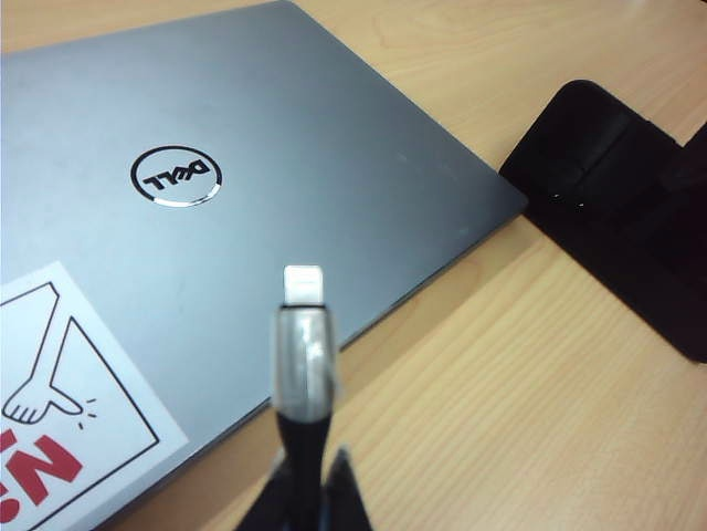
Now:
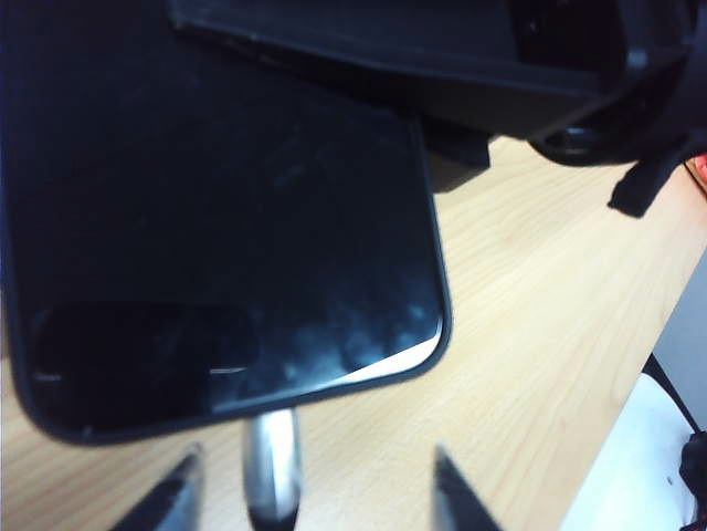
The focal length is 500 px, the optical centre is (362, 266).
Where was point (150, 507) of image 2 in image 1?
on the gripper
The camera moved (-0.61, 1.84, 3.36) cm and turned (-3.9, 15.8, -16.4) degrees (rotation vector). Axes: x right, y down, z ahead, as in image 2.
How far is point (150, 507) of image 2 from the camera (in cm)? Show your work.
Match in image 1: it moves with the camera, so can't triangulate
Depth by eye ≈ 7.8 cm
